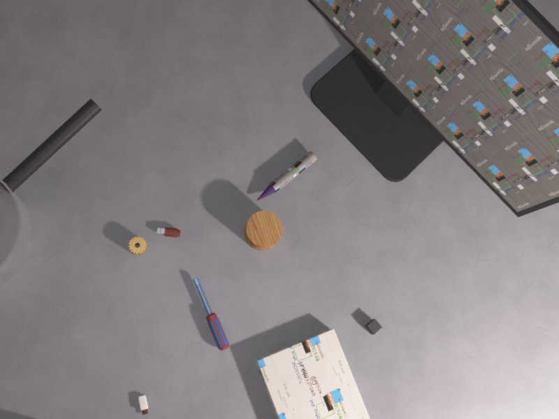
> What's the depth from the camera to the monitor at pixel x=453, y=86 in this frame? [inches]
35.7
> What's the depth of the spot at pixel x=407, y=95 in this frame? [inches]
40.0
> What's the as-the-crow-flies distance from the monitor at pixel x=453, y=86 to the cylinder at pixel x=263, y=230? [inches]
13.8
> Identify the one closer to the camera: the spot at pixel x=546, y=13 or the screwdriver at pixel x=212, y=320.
screwdriver at pixel x=212, y=320
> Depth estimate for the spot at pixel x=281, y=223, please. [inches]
39.9
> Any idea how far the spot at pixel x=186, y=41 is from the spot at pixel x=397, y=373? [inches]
25.3
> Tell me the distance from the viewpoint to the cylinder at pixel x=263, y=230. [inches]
39.6
